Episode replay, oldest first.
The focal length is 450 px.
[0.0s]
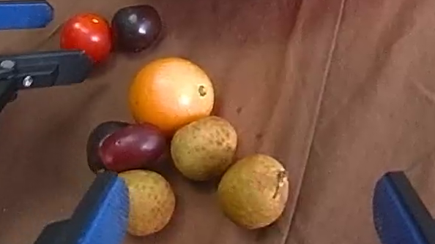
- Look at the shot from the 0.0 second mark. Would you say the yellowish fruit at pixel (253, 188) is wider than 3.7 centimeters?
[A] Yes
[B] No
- B
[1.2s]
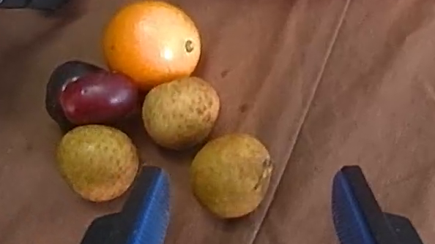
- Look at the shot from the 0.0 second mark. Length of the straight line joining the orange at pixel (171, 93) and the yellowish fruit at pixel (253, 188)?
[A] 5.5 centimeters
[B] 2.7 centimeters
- A
